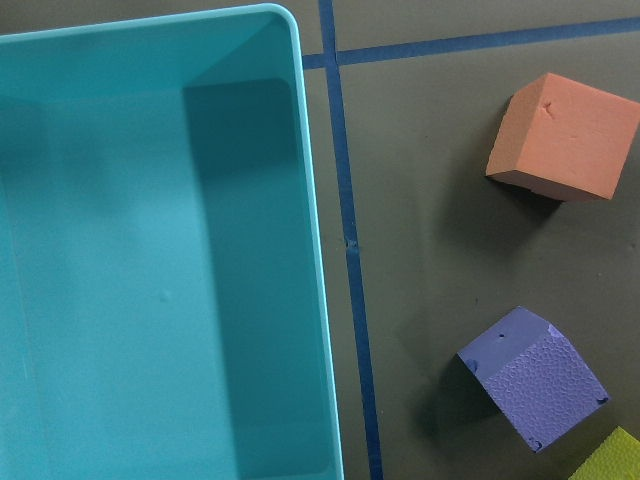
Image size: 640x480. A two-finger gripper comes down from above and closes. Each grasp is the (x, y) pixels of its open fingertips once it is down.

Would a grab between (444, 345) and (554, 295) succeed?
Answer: No

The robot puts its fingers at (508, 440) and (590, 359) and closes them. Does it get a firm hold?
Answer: Yes

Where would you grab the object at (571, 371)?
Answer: [[478, 410], [574, 337]]

